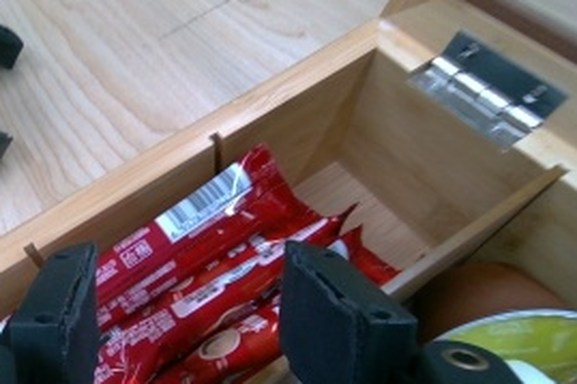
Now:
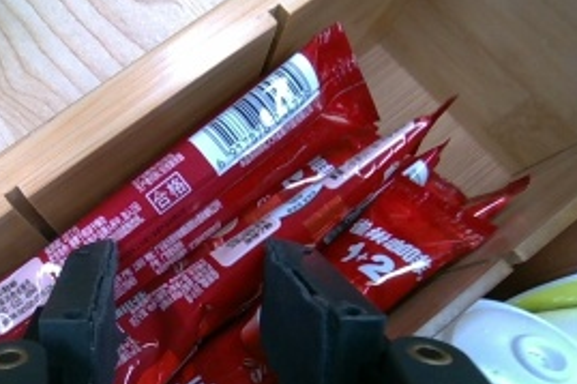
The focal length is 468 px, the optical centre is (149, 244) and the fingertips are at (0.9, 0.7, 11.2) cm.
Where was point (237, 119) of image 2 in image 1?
[188, 205]
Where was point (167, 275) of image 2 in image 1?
[136, 317]
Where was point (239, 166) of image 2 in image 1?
[187, 237]
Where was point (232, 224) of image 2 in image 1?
[187, 281]
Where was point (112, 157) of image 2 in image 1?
[100, 229]
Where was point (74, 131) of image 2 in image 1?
[73, 208]
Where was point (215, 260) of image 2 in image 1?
[174, 311]
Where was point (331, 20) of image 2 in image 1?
[261, 142]
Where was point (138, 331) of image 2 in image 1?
[112, 359]
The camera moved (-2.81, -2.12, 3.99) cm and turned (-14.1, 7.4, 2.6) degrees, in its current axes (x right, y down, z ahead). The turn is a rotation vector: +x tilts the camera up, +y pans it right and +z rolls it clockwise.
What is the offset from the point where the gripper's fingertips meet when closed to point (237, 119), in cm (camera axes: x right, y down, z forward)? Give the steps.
In image 1: (188, 205)
Lens distortion: small
With the camera's turn undone = (188, 205) rotated by (14.1, -7.4, -2.6) degrees = (123, 84)
Disparity in x = 123 - 237 = -114 px
Pixels from centre = 123 - 149 = -26 px
Depth = (focal length × move right - pixels from centre × move ahead) / disparity = (468 × (-2.81) - (-26) × 3.99) / (-114) = (-1315.08 - (-103.74)) / (-114) = -1211.34 / (-114) = 10.6 cm
Right of the camera = (x - centre x) × depth / focal length = (237 - 149) × 10.6 / 468 = 2.0 cm
Down from the camera = (y - centre y) × depth / focal length = (119 - 244) × 10.6 / 468 = -2.8 cm
From the fingertips = (right, down, depth) - fingertips = (2.0, -2.8, 10.6) - (0.9, 0.7, 11.2) = (1.1, -3.5, -0.6) cm
Between the fingers? no
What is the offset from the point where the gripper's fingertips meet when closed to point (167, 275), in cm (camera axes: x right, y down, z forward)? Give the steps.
In image 1: (136, 317)
Lens distortion: small
With the camera's turn undone = (136, 317) rotated by (14.1, -7.4, -2.6) degrees = (76, 203)
Disparity in x = 76 - 167 = -91 px
Pixels from centre = 76 - 149 = -73 px
Depth = (focal length × move right - pixels from centre × move ahead) / disparity = (468 × (-2.81) - (-73) × 3.99) / (-91) = (-1315.08 - (-291.27)) / (-91) = -1023.81 / (-91) = 11.3 cm
Right of the camera = (x - centre x) × depth / focal length = (167 - 149) × 11.3 / 468 = 0.4 cm
Down from the camera = (y - centre y) × depth / focal length = (275 - 244) × 11.3 / 468 = 0.7 cm
From the fingertips = (right, down, depth) - fingertips = (0.4, 0.7, 11.3) - (0.9, 0.7, 11.2) = (-0.5, 0.0, 0.1) cm
Between the fingers? yes
